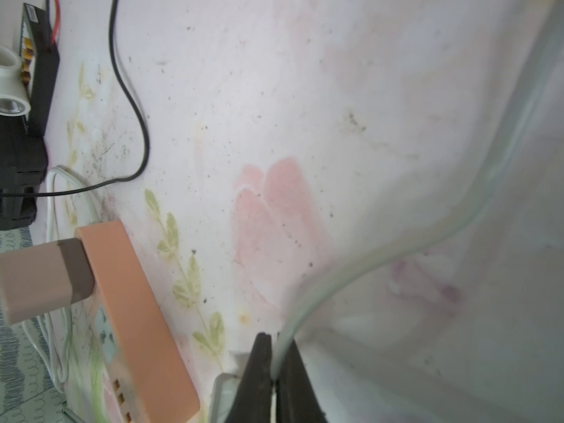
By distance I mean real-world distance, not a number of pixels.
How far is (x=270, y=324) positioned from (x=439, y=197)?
0.285 feet

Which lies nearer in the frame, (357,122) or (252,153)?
(357,122)

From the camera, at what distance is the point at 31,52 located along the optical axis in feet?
0.831

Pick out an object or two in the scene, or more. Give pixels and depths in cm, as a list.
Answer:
- peach-orange power strip [134, 311]: 16.9 cm
- pink adapter [43, 281]: 15.0 cm

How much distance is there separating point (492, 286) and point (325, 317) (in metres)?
0.054

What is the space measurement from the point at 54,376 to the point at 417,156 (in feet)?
2.268

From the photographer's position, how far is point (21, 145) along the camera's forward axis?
12.07 inches

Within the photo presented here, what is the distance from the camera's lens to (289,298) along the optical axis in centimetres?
10.7

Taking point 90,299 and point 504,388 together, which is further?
point 90,299

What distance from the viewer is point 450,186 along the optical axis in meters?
0.069

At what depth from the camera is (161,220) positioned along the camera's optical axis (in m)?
0.163

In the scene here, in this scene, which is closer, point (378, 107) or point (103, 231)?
point (378, 107)

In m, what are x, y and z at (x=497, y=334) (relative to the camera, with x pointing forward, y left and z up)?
(0.067, -0.058, -0.031)

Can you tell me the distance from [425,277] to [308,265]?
4.1 cm

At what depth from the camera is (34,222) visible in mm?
459

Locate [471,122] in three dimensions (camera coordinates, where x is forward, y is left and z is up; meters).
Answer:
(0.065, -0.050, 0.022)

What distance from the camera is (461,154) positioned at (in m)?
0.067

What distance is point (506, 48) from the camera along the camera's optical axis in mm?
59
